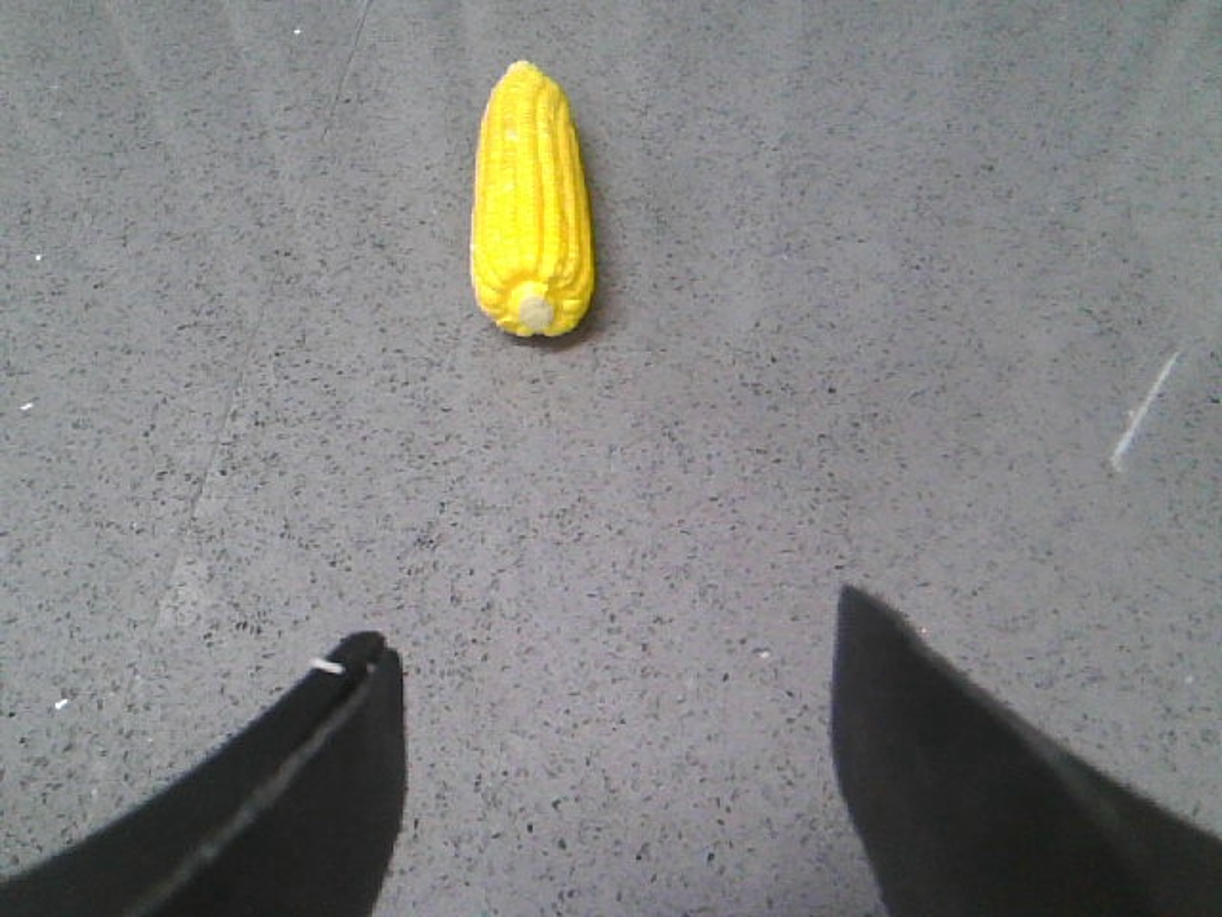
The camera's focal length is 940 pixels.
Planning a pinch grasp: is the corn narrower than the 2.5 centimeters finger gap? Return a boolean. false
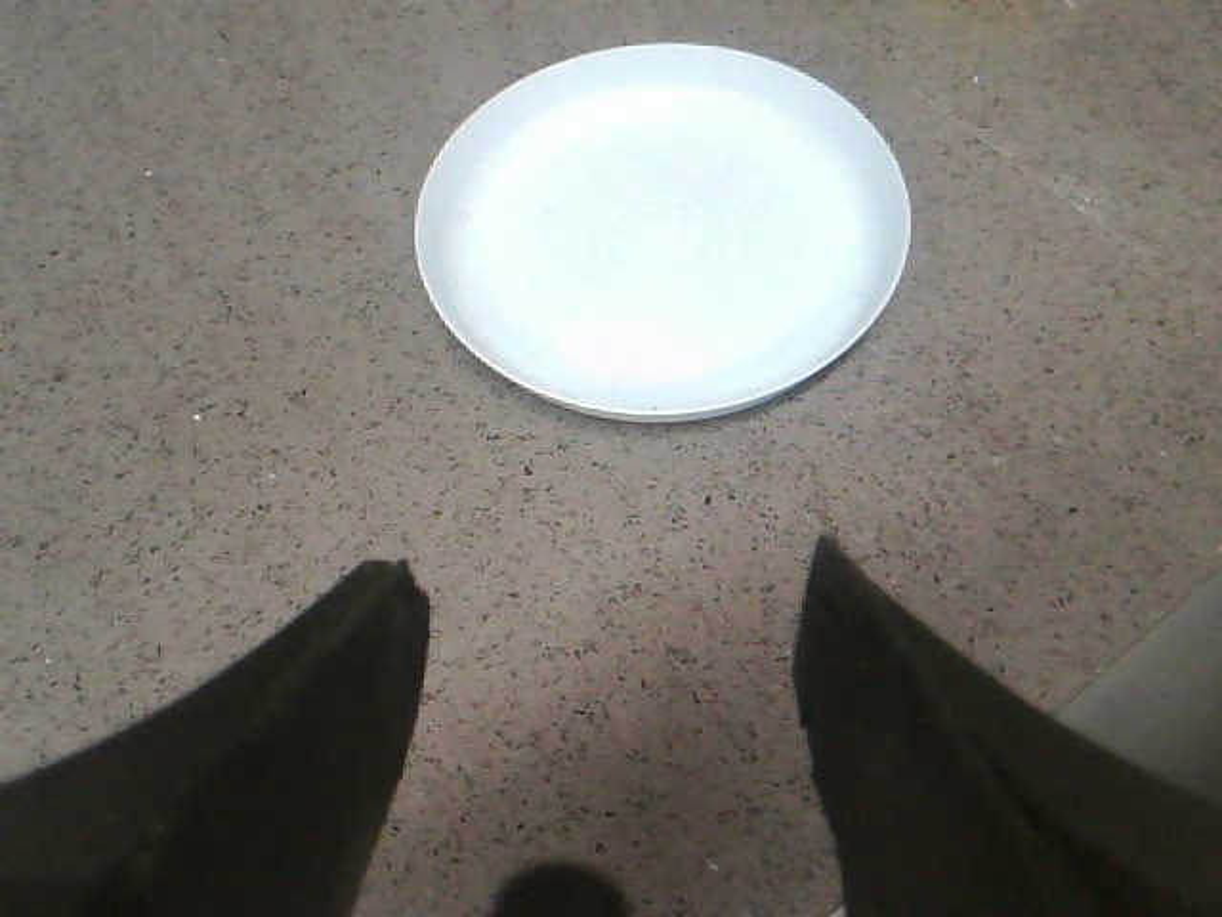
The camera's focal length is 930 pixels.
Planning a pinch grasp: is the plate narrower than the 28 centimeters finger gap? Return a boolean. true
